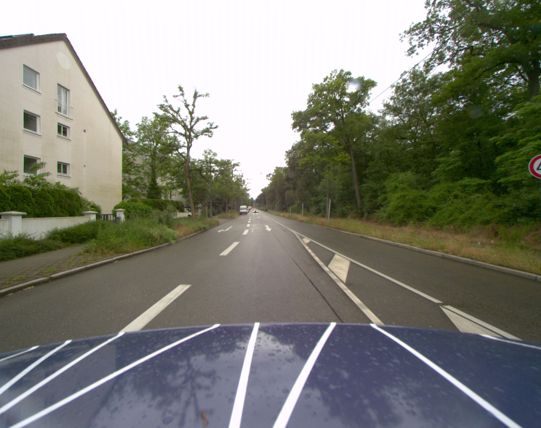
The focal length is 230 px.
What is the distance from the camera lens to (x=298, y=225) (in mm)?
21507

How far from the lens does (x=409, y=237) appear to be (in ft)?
33.6

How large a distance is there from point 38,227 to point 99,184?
36.4 feet

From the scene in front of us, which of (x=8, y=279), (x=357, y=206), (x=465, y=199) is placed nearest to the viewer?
(x=8, y=279)

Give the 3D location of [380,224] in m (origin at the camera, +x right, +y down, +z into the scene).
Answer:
(9.79, 0.90, 20.88)

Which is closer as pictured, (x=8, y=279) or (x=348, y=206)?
(x=8, y=279)

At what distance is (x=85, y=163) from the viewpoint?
16.5 m

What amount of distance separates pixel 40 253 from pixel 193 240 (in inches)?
235

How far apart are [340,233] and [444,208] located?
749cm

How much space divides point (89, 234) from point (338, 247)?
1127 centimetres

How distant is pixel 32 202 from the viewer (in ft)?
28.0

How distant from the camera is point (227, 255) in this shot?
807 centimetres

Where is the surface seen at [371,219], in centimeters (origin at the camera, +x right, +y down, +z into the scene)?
(1001, 50, 2329)

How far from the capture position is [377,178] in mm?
27609

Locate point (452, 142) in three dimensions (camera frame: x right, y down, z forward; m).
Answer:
(15.36, -6.05, 19.99)

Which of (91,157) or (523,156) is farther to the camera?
(91,157)

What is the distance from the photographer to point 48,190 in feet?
31.5

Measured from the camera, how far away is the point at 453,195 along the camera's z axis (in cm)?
1679

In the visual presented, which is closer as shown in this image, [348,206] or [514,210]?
[514,210]

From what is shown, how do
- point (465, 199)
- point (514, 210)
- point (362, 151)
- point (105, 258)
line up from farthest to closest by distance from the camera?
point (362, 151) → point (465, 199) → point (514, 210) → point (105, 258)

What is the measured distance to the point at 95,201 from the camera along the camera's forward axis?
690 inches

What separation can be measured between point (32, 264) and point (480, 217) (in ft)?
64.9

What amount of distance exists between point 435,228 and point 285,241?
37.0 ft
